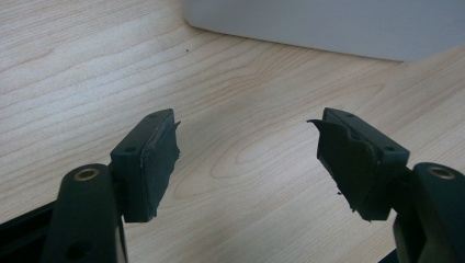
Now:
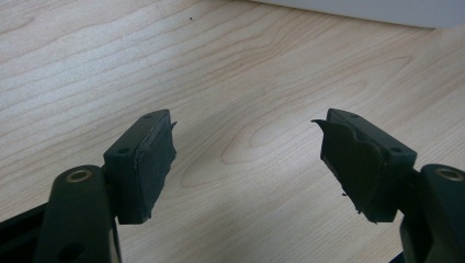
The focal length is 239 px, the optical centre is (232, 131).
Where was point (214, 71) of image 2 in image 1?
[206, 96]
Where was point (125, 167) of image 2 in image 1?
on the gripper
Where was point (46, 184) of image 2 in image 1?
[53, 193]
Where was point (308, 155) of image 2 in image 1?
[290, 171]
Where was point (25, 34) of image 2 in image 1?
[45, 63]
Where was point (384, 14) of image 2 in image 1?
[356, 49]
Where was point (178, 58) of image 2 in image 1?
[175, 84]
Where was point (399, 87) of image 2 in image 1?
[372, 111]
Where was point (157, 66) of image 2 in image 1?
[156, 91]
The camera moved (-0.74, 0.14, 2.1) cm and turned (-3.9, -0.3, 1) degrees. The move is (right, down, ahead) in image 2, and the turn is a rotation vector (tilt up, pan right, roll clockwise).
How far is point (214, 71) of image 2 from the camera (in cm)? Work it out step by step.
Same point in image 1: (206, 96)
Lens distortion: small
With the camera's turn undone = (206, 96) rotated by (3.9, 0.3, -1) degrees = (206, 80)
Parallax in y = 80 - 71 = 9 px, too small to triangulate
Depth by eye: about 16.1 cm
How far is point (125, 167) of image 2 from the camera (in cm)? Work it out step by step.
Same point in image 1: it moves with the camera, so can't triangulate
Depth by eye: about 7.3 cm
